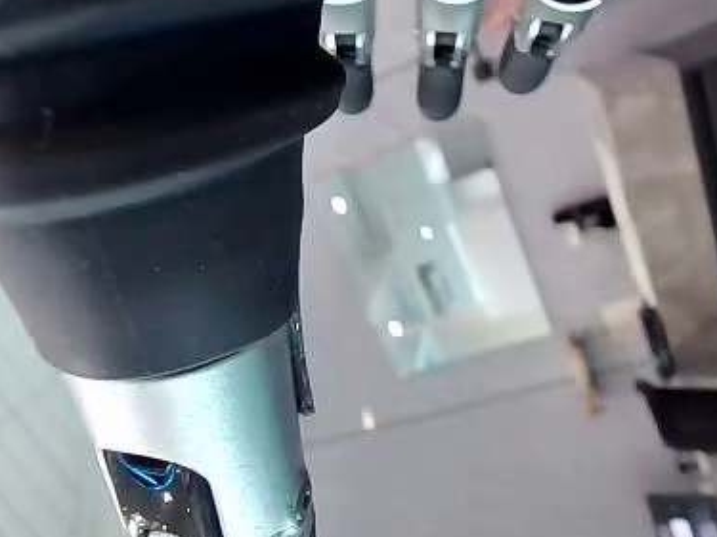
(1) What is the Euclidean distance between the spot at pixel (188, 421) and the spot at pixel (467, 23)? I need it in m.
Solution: 0.106
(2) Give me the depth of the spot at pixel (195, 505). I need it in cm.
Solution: 8.6
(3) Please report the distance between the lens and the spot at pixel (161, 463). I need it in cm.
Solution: 8.0
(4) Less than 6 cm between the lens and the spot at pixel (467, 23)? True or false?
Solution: false
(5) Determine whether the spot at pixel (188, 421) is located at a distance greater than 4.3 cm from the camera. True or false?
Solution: true
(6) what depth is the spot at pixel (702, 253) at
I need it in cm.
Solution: 103.0
